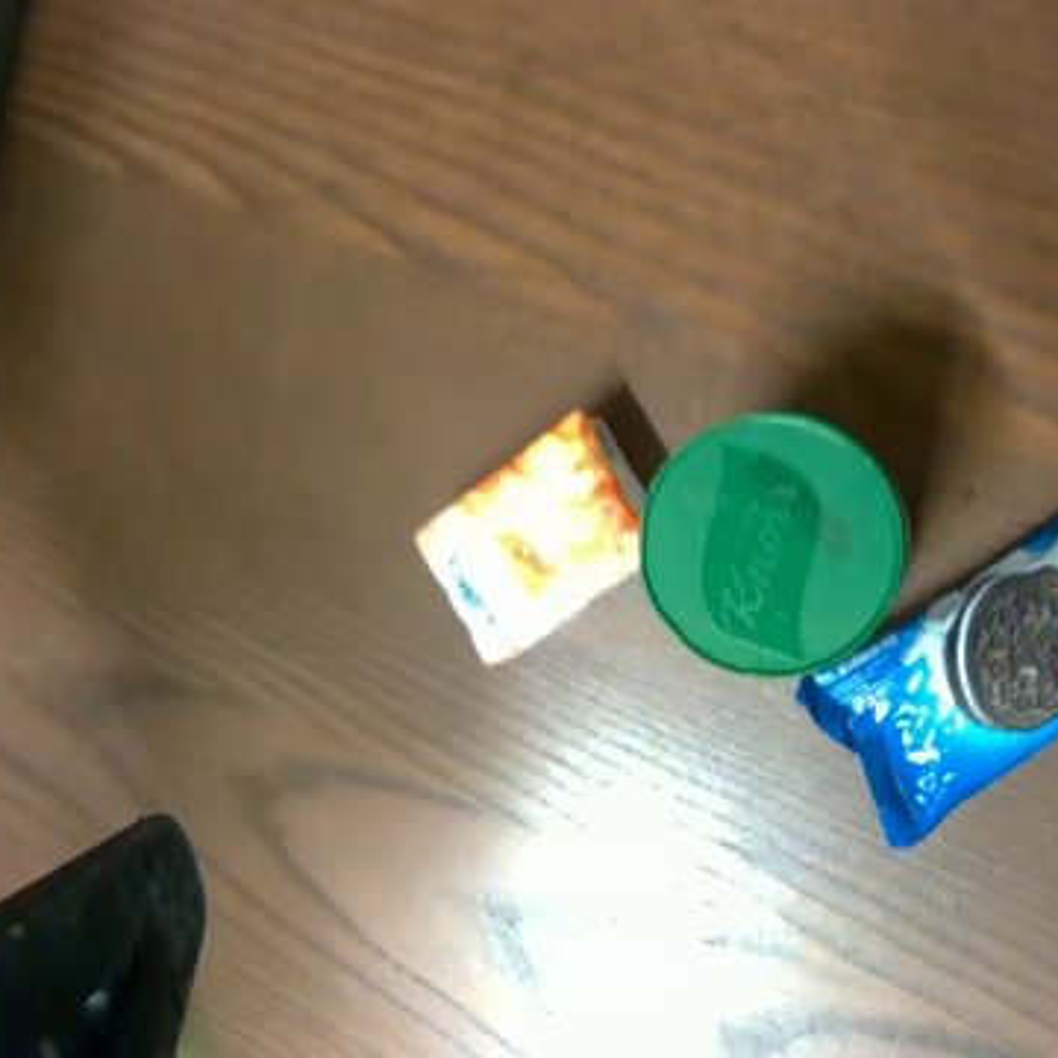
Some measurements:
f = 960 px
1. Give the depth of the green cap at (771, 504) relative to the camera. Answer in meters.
0.234 m
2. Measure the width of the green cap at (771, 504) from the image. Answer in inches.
2.6 in
